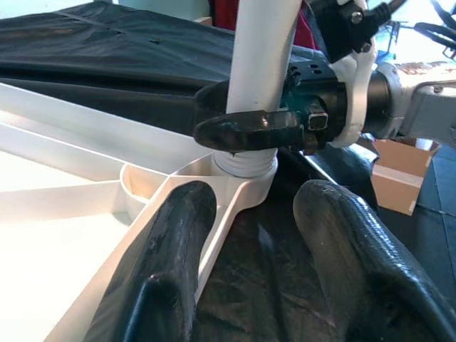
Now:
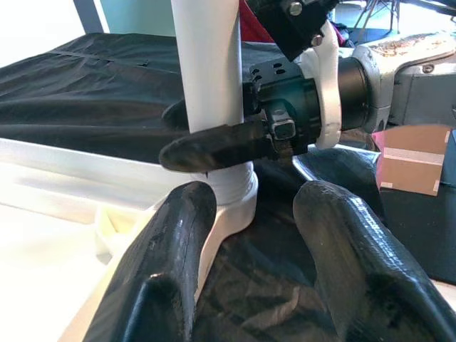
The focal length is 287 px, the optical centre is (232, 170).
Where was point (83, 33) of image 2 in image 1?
[89, 2]
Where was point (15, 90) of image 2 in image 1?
[19, 43]
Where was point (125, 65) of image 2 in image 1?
[136, 39]
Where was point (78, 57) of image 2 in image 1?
[87, 22]
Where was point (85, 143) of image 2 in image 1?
[97, 105]
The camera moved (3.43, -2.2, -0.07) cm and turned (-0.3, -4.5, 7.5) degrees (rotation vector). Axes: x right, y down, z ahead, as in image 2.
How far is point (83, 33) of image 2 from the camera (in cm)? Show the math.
Match in image 1: (89, 2)
Lens distortion: too large to triangulate
Depth ≈ 74.9 cm
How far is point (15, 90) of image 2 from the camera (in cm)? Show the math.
Match in image 1: (19, 43)
Lens distortion: too large to triangulate
Depth ≈ 41.1 cm
